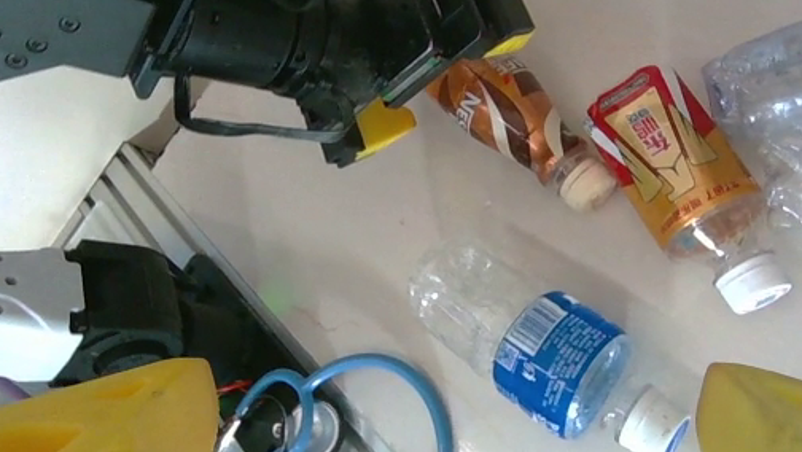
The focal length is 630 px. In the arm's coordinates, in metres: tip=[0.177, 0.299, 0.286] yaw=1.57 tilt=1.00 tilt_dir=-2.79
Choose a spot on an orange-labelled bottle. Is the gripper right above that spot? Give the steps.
Orange-labelled bottle: pixel (667, 161)
Spot straight below the gripper: (714, 440)
Error right in the picture: about 0.006 m (measured parallel to the ground, though from here the point appears left of the landing spot)
Error up in the picture: about 0.128 m
Picture right, in the arm's axes = (cos(yaw), sin(yaw)) = (cos(1.57), sin(1.57)) = (0.001, 1.000)
Picture up, in the arm's axes = (-sin(yaw), cos(yaw)) = (-1.000, 0.001)
Move = error right * picture right + error up * picture up = 0.006 * (0.001, 1.000) + 0.128 * (-1.000, 0.001) = (-0.128, 0.006) m
New position = tip + move = (0.177, 0.299) + (-0.128, 0.006) = (0.049, 0.305) m
Distance to move = sqrt((-0.128)^2 + 0.006^2) = 0.128 m
Lined up (within 0.02 m)? 0.128 >= 0.02, so no
